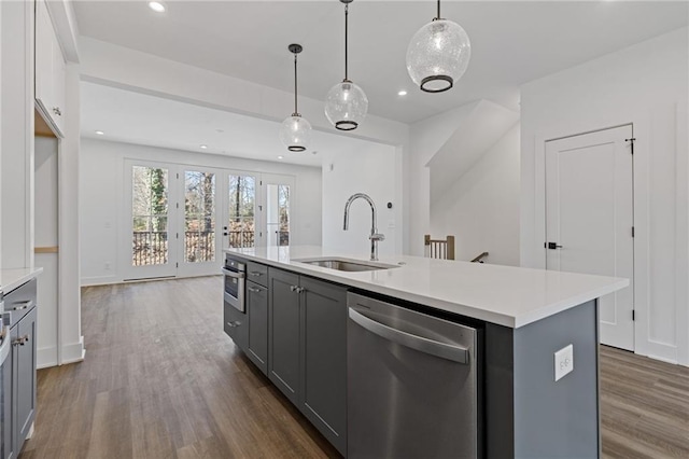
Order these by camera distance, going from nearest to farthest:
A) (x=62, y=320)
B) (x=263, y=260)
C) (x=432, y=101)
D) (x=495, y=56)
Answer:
(x=263, y=260) < (x=62, y=320) < (x=495, y=56) < (x=432, y=101)

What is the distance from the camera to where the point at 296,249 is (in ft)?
9.80

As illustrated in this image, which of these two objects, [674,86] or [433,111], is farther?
[433,111]

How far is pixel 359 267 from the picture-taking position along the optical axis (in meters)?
2.27

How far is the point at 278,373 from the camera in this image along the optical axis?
82.3 inches

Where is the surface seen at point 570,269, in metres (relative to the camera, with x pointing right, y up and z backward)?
(2.25, -0.40, -3.38)

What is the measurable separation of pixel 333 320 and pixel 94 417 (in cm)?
157

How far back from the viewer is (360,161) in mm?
6371

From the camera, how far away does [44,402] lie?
2084 mm

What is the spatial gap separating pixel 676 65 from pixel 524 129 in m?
1.24

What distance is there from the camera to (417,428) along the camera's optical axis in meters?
1.12

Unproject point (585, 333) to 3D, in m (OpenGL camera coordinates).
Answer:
(0.85, -0.37, -1.20)

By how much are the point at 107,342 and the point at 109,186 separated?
4110 mm

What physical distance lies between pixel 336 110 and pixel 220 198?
5634 millimetres

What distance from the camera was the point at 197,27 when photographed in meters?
2.71

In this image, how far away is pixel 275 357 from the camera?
83.8 inches

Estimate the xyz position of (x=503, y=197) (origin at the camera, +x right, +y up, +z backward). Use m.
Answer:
(2.62, 0.52, -5.57)

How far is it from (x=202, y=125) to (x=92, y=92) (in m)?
1.47

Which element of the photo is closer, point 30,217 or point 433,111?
point 30,217

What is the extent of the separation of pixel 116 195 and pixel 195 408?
18.5 feet

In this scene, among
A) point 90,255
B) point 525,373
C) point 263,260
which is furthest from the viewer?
point 90,255

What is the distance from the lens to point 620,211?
301 centimetres

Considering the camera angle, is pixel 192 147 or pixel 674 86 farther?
pixel 192 147
